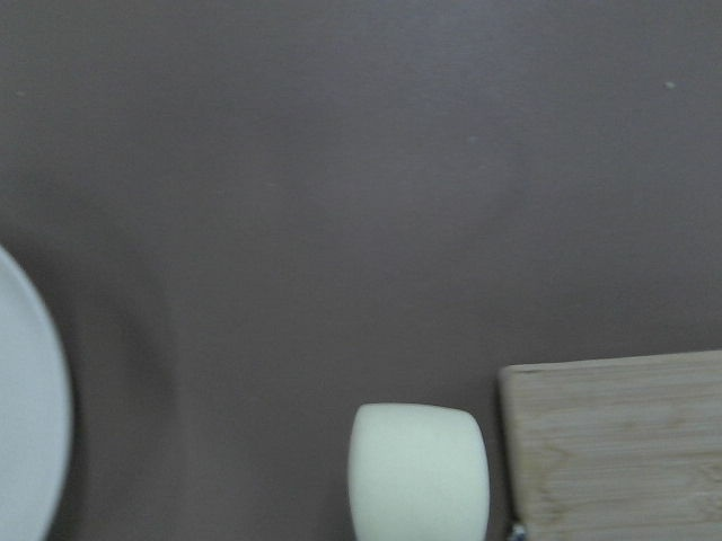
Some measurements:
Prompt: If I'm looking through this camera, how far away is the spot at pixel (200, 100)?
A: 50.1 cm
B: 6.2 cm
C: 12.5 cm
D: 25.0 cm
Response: D

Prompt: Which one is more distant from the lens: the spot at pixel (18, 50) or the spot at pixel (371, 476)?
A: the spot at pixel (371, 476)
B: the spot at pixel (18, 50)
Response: B

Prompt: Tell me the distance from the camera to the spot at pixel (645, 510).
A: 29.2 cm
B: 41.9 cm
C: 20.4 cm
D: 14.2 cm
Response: C

